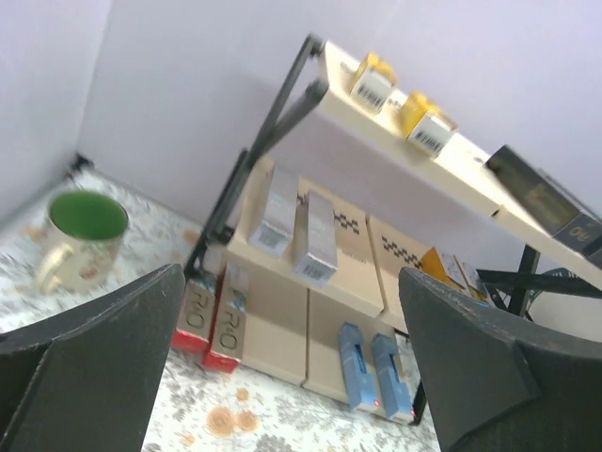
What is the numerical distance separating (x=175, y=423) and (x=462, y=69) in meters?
0.696

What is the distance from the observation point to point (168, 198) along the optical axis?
0.776 meters

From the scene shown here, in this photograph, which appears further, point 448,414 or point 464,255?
point 464,255

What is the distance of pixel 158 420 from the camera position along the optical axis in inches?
18.68

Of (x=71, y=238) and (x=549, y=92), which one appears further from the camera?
(x=549, y=92)

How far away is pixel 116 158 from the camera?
2.403ft

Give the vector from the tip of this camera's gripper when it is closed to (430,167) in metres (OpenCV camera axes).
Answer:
(0.140, -0.081, 0.223)

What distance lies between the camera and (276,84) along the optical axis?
0.637 metres

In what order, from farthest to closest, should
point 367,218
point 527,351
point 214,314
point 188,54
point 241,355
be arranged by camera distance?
point 367,218
point 188,54
point 214,314
point 241,355
point 527,351

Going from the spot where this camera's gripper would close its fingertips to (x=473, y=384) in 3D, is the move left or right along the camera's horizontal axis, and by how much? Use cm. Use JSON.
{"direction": "right", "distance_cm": 4.5}

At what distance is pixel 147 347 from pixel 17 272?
522 mm

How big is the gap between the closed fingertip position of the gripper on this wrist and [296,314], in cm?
57.8

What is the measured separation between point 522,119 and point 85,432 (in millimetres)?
771

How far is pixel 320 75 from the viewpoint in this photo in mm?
399

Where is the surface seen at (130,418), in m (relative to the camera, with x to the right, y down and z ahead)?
(-0.046, 0.053, 0.103)

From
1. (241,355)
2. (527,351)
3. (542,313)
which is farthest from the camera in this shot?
(542,313)

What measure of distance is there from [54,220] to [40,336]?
478mm

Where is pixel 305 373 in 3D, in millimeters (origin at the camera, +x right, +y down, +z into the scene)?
(20, 242, 620)

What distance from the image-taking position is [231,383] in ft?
1.857

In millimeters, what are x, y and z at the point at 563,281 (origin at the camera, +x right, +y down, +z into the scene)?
(410, 78, 552)

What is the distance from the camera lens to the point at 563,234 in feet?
1.363

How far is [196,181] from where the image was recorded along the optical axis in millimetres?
749

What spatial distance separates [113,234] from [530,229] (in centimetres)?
54.1

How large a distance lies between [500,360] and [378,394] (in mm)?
612

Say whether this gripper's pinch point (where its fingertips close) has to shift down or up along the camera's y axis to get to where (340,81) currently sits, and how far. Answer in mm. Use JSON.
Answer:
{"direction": "up", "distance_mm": 174}

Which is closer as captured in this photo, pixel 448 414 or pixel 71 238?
pixel 448 414

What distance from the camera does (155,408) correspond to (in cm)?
48.3
